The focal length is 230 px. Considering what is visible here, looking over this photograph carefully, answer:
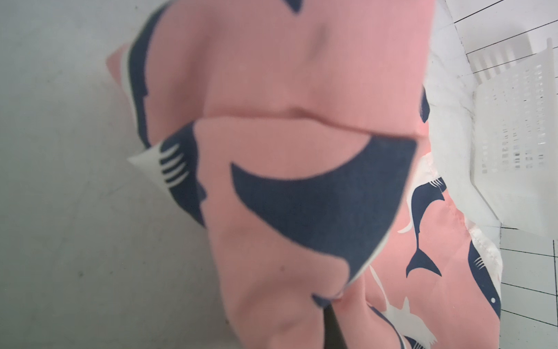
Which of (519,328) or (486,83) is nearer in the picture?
(486,83)

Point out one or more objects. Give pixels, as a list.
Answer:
- shorts (296, 191)

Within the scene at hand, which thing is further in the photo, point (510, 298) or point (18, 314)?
point (510, 298)

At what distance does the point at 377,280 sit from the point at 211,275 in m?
0.101

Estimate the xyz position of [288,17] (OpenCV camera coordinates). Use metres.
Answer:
(0.002, -0.031, 0.049)

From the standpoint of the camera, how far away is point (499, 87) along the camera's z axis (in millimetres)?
404

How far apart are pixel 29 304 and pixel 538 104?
22.27 inches

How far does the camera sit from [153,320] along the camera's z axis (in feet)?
0.297

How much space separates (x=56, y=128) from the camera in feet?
0.243

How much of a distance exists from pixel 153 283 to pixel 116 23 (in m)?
0.090

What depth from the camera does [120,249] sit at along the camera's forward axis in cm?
8.4

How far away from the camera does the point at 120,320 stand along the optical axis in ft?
0.276

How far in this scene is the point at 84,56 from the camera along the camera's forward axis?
0.256ft

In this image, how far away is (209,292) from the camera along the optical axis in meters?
0.104

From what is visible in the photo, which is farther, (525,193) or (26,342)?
(525,193)

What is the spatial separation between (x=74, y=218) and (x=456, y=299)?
24.4cm

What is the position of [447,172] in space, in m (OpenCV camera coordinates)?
(0.247, -0.003, 0.328)

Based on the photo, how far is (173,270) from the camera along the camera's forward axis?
0.095 m
